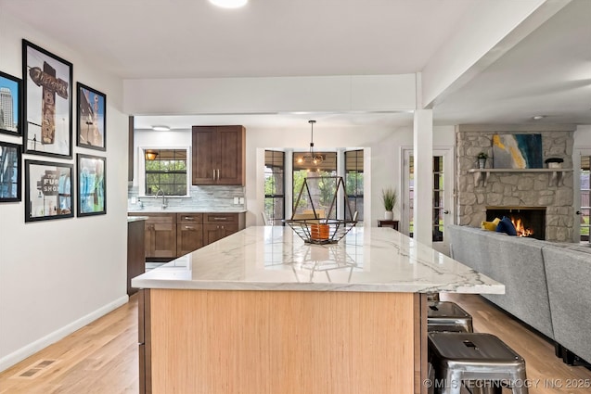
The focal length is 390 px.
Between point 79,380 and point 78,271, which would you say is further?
point 78,271

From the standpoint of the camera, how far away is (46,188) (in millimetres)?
2852

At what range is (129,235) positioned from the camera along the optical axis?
168 inches

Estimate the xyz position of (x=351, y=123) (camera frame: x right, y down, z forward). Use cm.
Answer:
(89, -117, 622)

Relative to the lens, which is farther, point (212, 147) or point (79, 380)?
point (212, 147)

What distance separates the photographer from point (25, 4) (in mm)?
2402

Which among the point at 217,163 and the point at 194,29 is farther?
the point at 217,163

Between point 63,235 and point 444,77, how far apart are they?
323 centimetres

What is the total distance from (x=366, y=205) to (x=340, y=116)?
1.93 metres

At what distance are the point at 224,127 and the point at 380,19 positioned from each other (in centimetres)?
416

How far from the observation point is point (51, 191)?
2.90 m

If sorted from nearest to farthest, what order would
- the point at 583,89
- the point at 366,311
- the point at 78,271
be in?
the point at 366,311 → the point at 78,271 → the point at 583,89

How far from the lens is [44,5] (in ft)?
7.91

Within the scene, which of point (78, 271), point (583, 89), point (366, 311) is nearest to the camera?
point (366, 311)

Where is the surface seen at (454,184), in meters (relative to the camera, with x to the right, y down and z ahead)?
(2.74, -0.21, 6.69)

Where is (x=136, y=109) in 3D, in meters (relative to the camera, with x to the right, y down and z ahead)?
(-1.61, -0.89, 3.95)

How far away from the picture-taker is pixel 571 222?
6432 mm

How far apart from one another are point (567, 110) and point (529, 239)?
10.9 ft

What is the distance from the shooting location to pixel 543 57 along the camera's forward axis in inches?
129

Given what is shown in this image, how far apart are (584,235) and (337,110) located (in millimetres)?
5491

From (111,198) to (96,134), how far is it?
0.65 metres

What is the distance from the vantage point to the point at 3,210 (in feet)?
8.11

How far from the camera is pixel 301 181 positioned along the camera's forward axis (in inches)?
294
